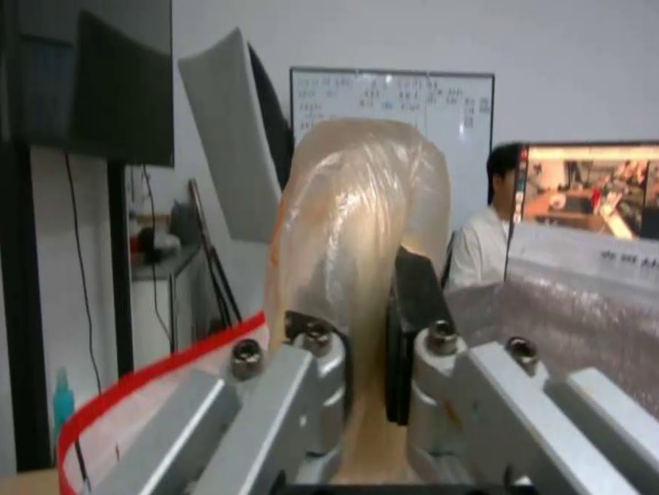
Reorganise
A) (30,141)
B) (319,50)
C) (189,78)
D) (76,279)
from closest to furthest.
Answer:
(30,141) < (76,279) < (189,78) < (319,50)

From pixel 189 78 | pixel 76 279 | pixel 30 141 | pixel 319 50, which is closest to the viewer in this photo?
pixel 30 141

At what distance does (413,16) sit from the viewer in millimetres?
2711

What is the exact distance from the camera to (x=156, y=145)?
1266 millimetres

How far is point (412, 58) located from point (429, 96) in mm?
254

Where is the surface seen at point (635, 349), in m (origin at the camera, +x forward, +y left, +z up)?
(0.185, -0.159, -0.040)

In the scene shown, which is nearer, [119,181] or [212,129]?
[119,181]

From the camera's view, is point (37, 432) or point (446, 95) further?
point (446, 95)

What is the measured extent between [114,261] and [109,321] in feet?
0.642

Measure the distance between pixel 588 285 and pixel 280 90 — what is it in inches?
102.91

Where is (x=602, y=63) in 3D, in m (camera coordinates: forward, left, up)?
(2.972, -2.262, 1.145)

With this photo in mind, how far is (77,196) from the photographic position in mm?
1092

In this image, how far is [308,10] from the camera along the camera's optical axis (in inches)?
102.12

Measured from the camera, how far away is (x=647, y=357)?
0.182 meters

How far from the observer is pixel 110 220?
3.903ft

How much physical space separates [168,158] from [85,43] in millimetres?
564

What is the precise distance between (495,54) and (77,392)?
10.183ft

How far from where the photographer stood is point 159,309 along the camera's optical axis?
164.7 centimetres

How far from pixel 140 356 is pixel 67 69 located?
1.047 meters

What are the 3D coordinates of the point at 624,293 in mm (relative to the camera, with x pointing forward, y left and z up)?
(193, -160, -19)

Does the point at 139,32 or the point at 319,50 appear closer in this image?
the point at 139,32

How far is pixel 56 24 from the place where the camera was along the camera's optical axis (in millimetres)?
717

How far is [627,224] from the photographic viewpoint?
0.996 m
